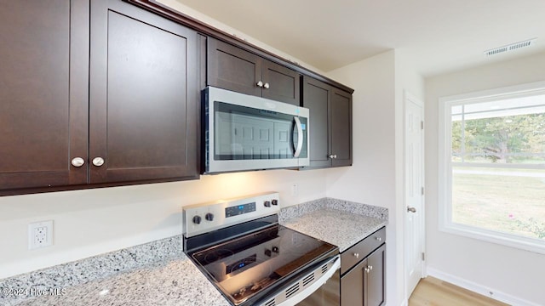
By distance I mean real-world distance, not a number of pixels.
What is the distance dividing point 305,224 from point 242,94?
4.07 ft

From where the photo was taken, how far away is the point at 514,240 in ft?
7.24

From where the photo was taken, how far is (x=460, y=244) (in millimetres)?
2514

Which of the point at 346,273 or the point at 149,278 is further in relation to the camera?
the point at 346,273

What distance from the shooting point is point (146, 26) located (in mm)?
973

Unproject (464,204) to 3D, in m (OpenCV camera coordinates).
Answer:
(2.25, 0.60, 2.54)

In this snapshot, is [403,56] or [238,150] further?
[403,56]

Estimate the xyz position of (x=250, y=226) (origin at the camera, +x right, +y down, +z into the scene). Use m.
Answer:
(-0.17, 0.56, 1.66)

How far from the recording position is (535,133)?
2131 millimetres

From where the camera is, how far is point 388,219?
1.98 m

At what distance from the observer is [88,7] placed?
825 millimetres

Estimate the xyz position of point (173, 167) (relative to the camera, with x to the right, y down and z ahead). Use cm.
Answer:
(-47, 7, 104)

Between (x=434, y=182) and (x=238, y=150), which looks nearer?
(x=238, y=150)

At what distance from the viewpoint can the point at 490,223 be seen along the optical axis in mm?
2373

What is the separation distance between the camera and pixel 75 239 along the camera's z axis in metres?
1.04

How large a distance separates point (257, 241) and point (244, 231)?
14cm

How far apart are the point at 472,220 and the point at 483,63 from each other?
5.70ft

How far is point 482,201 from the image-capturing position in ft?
7.97

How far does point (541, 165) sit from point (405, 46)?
1.78 meters

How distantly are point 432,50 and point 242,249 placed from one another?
2.40m

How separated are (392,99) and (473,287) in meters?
2.34

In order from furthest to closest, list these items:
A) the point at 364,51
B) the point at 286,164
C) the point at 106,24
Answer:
the point at 364,51 > the point at 286,164 > the point at 106,24

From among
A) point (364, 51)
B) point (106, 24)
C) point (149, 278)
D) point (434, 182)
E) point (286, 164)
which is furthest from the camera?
point (434, 182)
